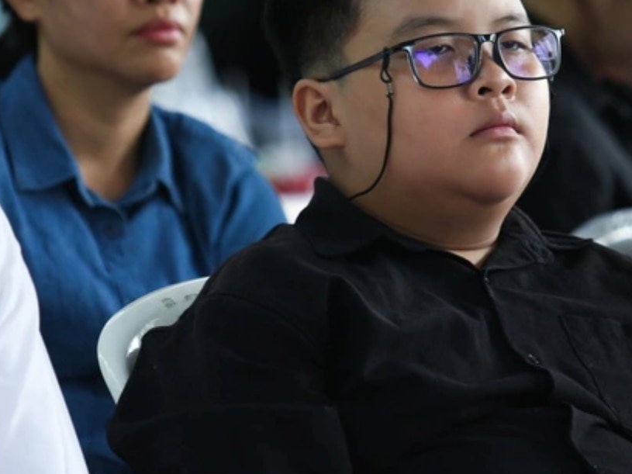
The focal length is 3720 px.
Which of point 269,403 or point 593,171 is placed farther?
point 593,171

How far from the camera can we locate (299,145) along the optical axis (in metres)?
12.6

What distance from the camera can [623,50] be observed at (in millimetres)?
7546

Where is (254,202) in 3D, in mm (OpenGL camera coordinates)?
(-96, 55, -5814)

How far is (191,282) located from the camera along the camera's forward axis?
4.82 metres

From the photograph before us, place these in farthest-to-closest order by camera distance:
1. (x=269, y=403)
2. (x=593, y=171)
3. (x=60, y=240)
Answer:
(x=593, y=171) > (x=60, y=240) > (x=269, y=403)

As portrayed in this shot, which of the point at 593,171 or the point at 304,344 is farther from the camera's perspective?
the point at 593,171

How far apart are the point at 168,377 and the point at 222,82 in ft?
30.9

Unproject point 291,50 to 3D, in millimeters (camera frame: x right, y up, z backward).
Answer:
(-30, 234, -4665)

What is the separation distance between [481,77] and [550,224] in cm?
213

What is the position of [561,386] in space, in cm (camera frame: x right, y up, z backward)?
(28, -17, -418)

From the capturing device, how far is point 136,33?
5878 millimetres

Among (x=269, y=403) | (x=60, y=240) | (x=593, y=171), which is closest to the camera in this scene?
(x=269, y=403)

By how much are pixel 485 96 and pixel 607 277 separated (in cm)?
41

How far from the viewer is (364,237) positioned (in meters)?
4.32

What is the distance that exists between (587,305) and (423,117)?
0.32 metres

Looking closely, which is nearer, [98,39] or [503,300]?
[503,300]

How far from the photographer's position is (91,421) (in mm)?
5284

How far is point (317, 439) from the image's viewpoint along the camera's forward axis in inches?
156

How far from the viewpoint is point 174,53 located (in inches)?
232

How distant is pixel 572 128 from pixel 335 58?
2.34 meters

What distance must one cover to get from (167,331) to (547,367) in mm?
440

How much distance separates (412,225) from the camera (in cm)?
444
